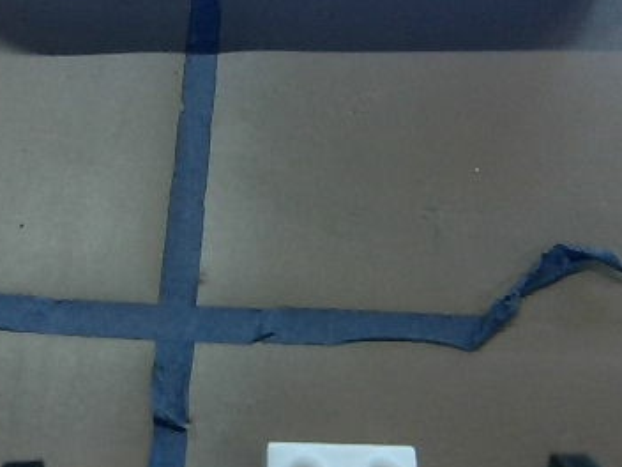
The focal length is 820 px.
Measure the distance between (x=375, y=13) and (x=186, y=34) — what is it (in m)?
0.06

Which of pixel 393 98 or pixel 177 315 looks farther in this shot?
pixel 393 98

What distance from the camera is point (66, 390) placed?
0.20 metres

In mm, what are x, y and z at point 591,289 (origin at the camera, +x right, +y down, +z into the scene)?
(73, 14, 225)

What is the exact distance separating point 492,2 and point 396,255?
0.10m

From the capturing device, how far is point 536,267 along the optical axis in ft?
0.74

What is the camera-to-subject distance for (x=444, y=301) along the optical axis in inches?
8.65

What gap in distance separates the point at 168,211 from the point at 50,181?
0.117ft

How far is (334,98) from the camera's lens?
250 mm

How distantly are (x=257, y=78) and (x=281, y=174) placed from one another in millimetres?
36

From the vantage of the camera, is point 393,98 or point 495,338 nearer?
point 495,338

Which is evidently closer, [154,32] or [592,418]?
[592,418]

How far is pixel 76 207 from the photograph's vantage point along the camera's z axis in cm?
22.5

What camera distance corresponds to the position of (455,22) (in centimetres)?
26.8

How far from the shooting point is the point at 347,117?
24.6 cm

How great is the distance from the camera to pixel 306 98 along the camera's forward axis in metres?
0.25

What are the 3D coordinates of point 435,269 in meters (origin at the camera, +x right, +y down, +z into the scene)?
(0.033, 0.009, 0.224)

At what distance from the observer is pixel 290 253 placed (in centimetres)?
22.3

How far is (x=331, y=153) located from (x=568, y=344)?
81 mm

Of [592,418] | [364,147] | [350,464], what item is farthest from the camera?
[364,147]

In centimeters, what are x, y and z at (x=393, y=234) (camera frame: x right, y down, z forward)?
(2.2, 0.0, 22.8)

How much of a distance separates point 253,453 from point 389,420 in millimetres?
34

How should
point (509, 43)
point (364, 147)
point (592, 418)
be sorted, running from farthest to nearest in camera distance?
1. point (509, 43)
2. point (364, 147)
3. point (592, 418)
